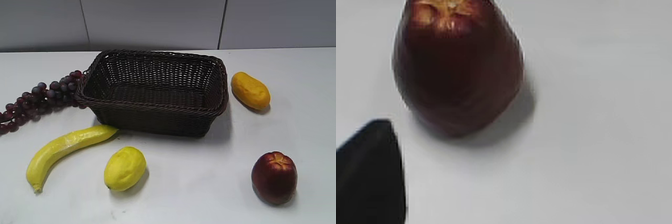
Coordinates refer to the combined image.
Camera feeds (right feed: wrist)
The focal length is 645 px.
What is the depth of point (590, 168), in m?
0.362
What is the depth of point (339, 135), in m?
0.370
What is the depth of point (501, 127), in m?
0.376
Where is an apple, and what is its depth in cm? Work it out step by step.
Position in the image: (456, 58)
Edge pixels: (399, 91), (505, 20)
Size in the image = √((505 - 399)² + (91 - 20)²) = 128 px
True size ≈ 6.8 cm
Distance = focal length · true size / size in the image = 645 · 6.8 / 128 = 34.3 cm
